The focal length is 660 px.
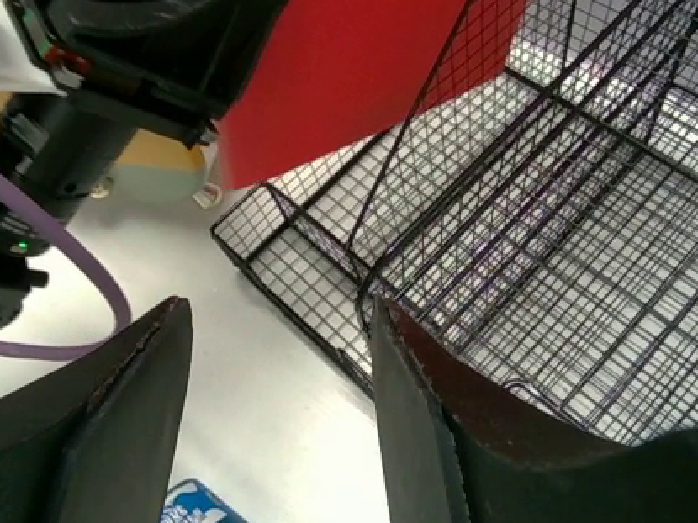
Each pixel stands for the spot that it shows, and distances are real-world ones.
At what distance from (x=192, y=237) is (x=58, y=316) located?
0.457 ft

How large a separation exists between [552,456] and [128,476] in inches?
2.45

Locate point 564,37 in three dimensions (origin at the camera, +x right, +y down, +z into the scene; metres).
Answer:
(0.173, -0.181, 0.536)

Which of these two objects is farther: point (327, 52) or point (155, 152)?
point (155, 152)

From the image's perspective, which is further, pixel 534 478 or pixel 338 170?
pixel 338 170

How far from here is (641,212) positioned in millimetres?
533

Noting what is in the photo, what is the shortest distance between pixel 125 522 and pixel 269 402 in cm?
42.5

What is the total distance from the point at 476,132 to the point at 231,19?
327mm

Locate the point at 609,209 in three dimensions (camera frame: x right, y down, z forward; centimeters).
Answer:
(20.8, -4.2, 53.8)

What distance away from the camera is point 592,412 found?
18.59 inches

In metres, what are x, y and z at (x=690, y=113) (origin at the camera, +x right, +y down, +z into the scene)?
(0.272, -0.119, 0.537)

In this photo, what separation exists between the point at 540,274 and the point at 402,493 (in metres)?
0.440

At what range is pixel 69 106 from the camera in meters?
0.300

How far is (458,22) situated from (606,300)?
0.792ft

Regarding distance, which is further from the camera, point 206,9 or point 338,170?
point 338,170

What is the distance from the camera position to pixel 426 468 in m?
0.086

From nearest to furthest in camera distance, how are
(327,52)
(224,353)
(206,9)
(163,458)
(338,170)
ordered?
(163,458) → (206,9) → (327,52) → (224,353) → (338,170)

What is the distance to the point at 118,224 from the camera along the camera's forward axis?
61.0cm

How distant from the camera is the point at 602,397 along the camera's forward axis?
18.72 inches

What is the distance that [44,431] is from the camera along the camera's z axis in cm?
7.2

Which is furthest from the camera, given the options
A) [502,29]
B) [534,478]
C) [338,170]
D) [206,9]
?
[338,170]

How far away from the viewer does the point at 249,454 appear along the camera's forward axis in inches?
19.63

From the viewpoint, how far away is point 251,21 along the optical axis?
316mm
